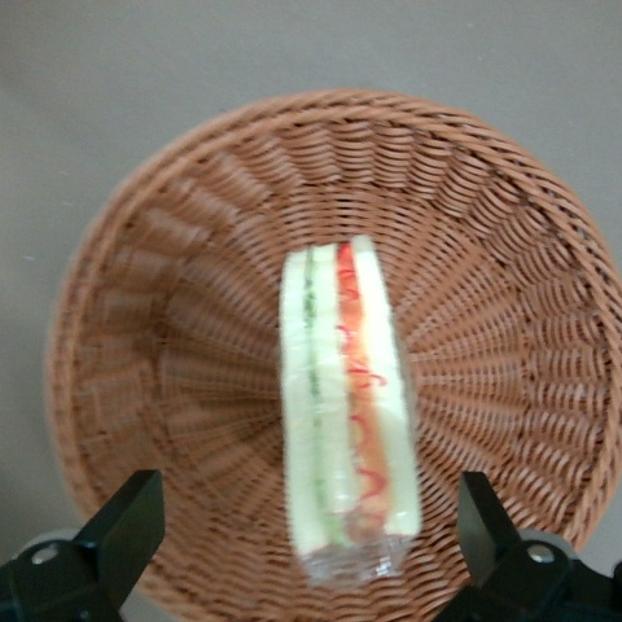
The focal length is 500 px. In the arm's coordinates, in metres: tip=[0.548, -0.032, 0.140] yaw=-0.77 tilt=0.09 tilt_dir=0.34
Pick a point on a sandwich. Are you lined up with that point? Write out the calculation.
Sandwich: pixel (346, 389)
Going straight down, the gripper lands at: (316, 453)
Gap right in the image ≈ 0.012 m
Gap up in the image ≈ 0.020 m
Image right, in the arm's axes = (cos(yaw), sin(yaw)) = (cos(-0.77), sin(-0.77)) = (0.718, -0.696)
Image up, in the arm's axes = (-sin(yaw), cos(yaw)) = (0.696, 0.718)
Move = gap right × image right + gap up × image up = 0.012 × (0.718, -0.696) + 0.020 × (0.696, 0.718) = (0.023, 0.006) m
Goal = tip + move = (0.548, -0.032) + (0.023, 0.006) = (0.571, -0.026) m
Length of the move = √(0.023² + 0.006²) = 0.024 m
Lined up (within 0.02 m)? 0.024 ≥ 0.02, so no
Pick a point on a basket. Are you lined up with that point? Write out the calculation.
Basket: pixel (517, 258)
Going straight down, the gripper lands at: (316, 453)
Gap right in the image ≈ 0.109 m
Gap up in the image ≈ 0.074 m
Image right, in the arm's axes = (cos(yaw), sin(yaw)) = (cos(-0.77), sin(-0.77)) = (0.718, -0.696)
Image up, in the arm's axes = (-sin(yaw), cos(yaw)) = (0.696, 0.718)
Move = gap right × image right + gap up × image up = 0.109 × (0.718, -0.696) + 0.074 × (0.696, 0.718) = (0.130, -0.023) m
Goal = tip + move = (0.548, -0.032) + (0.130, -0.023) = (0.678, -0.055) m
Length of the move = √(0.130² + (-0.023)²) = 0.132 m
Lined up (within 0.02 m)? 0.132 ≥ 0.02, so no
